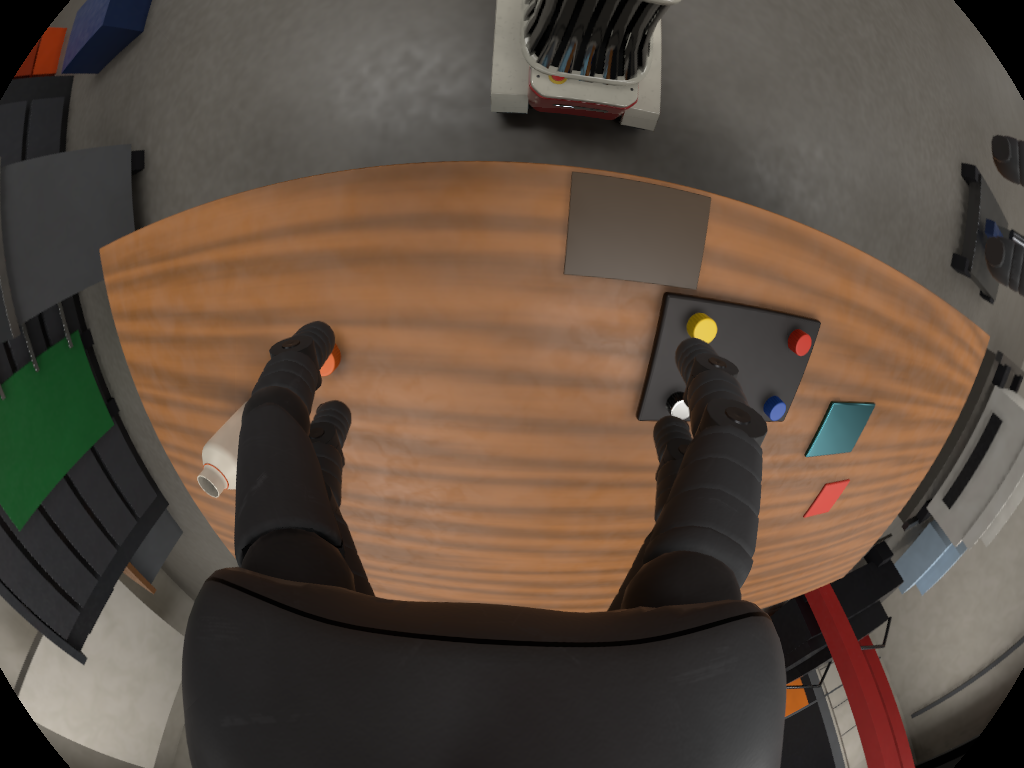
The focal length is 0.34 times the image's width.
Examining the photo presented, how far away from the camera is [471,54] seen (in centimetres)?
74.9

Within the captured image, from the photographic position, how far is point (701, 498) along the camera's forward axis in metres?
0.052

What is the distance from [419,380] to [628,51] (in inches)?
33.67

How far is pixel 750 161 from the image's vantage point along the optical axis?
872 mm

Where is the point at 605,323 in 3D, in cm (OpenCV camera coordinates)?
(8.7, -5.6, 31.6)

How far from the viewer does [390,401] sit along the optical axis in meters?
0.360

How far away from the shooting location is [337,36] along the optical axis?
66.5 cm

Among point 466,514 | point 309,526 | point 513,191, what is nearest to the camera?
point 309,526

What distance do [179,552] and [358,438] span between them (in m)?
4.688

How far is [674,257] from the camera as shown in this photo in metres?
0.279

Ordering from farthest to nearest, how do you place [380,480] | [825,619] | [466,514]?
[825,619] → [466,514] → [380,480]

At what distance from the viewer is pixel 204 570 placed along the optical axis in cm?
258.9

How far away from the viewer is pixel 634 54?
0.527 metres

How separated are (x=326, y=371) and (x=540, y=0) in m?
0.832

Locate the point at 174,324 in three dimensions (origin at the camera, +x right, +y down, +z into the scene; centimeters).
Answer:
(-44.3, -7.8, 30.8)

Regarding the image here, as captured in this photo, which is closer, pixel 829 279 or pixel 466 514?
pixel 829 279

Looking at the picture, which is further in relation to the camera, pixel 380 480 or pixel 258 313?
pixel 380 480

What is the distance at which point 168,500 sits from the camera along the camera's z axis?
1931mm

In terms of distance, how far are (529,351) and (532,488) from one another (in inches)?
7.21

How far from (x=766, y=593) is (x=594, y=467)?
2.654 feet

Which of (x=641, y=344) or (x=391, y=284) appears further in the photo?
(x=641, y=344)

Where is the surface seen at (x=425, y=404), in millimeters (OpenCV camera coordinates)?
(-90, 21, 361)

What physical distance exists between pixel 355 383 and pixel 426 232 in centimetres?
17.5
